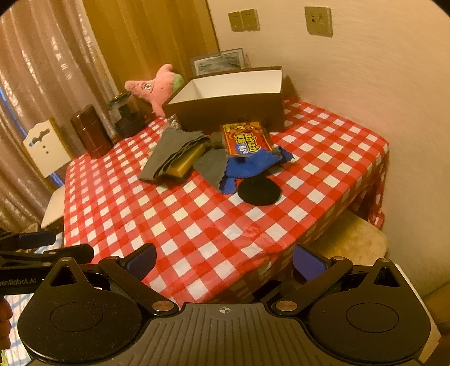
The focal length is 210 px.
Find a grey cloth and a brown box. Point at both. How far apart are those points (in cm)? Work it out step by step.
Grey cloth: at (211, 165), depth ≈ 46.7 cm
Brown box: at (211, 100), depth ≈ 50.5 cm
Gap in the image plane ≈ 17.8 cm
Depth gap = 50.5 - 46.7 = 3.8 cm
Straight-line distance = √(gap in the image plane² + depth gap²) = √(17.8² + 3.8²) = 18.2 cm
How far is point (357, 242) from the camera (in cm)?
48.0
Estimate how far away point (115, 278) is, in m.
0.070
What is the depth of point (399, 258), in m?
0.560
